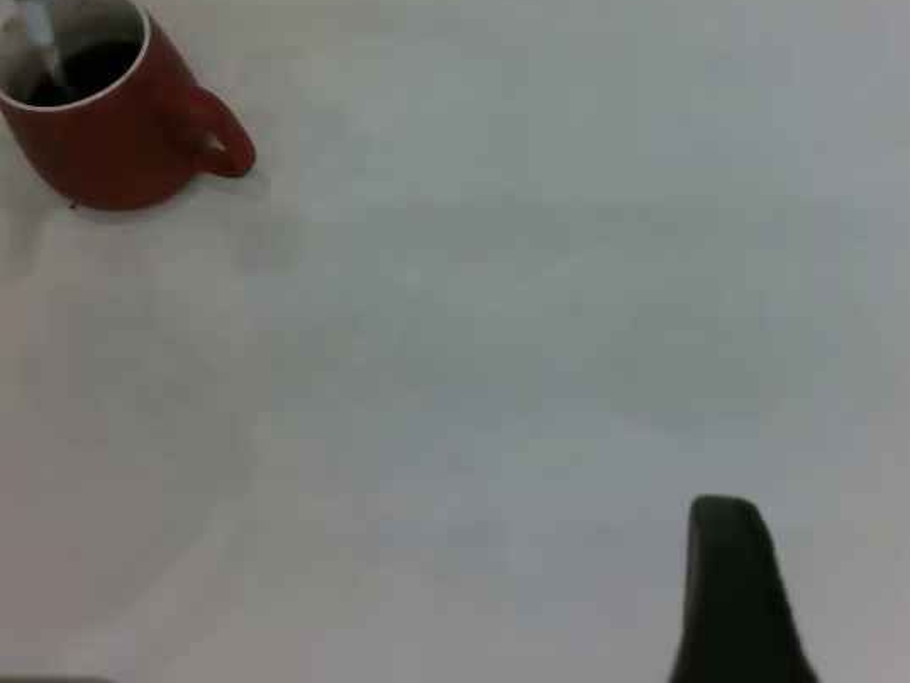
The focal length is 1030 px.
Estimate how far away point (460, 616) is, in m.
0.45
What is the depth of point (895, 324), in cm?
52.1
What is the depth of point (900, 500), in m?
0.48
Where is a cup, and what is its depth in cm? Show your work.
Position in the image: (110, 149)
Edges: (37, 170), (178, 53)
Size in pixels = sqrt((178 - 37)**2 + (170 - 53)**2) = 183 px
True size ~ 9.1 cm
Depth = focal length * true size / size in pixels = 1030 * 9.1 / 183 = 51.2 cm
